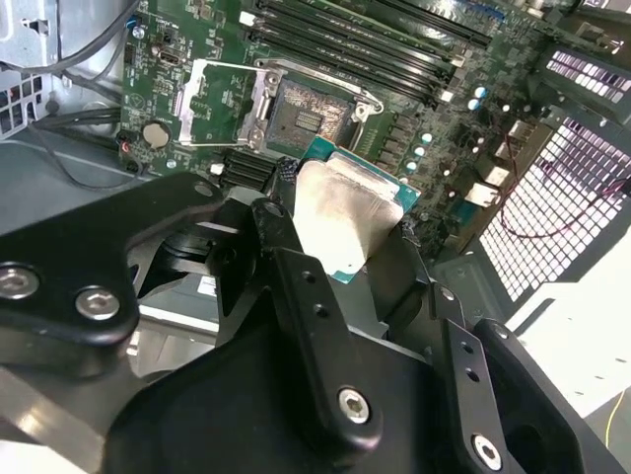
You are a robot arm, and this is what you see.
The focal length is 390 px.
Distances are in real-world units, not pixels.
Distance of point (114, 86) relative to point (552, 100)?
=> 0.332 metres
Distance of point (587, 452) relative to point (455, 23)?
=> 0.266 metres
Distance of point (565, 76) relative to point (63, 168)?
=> 0.363 metres
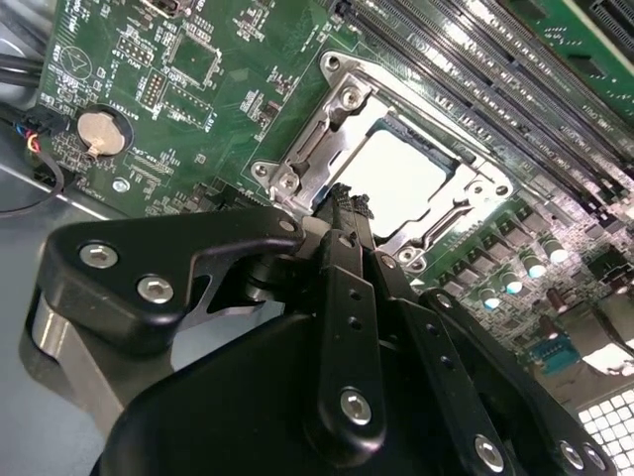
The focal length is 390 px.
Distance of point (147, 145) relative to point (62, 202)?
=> 0.052 metres
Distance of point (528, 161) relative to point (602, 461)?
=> 0.123 metres
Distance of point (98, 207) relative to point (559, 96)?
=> 0.210 metres
